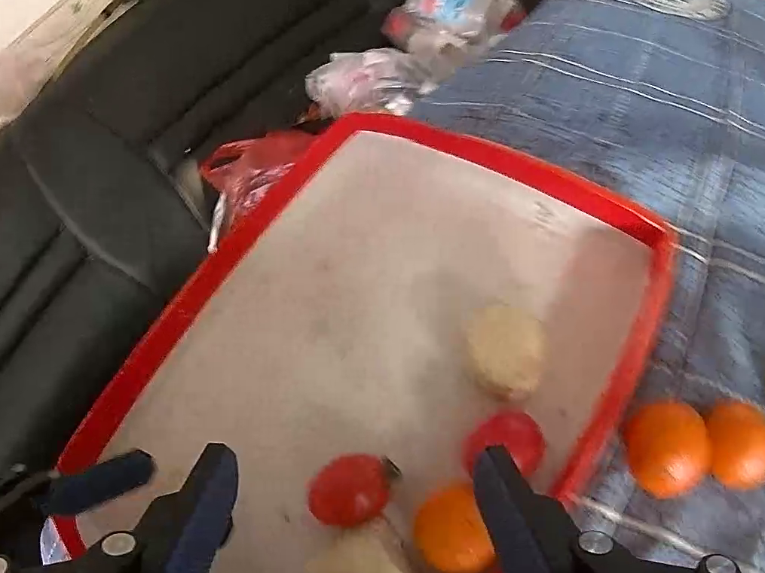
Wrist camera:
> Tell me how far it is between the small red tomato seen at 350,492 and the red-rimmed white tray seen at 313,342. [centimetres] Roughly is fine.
They're about 9 centimetres apart.
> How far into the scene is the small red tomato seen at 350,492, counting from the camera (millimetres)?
Estimated at 167 millimetres.
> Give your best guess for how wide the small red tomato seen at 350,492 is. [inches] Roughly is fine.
It's about 1 inch across.
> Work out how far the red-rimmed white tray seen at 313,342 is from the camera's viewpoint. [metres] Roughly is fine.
Maybe 0.23 metres.
